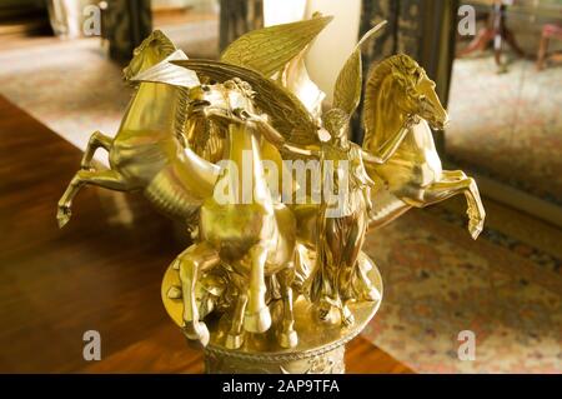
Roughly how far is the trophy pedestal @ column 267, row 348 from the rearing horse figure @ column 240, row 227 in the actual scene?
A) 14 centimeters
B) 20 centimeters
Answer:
B)
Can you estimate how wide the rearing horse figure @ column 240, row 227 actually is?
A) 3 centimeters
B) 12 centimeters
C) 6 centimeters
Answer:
B)
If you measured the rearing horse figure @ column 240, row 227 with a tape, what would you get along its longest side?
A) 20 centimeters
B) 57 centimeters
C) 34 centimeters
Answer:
C)
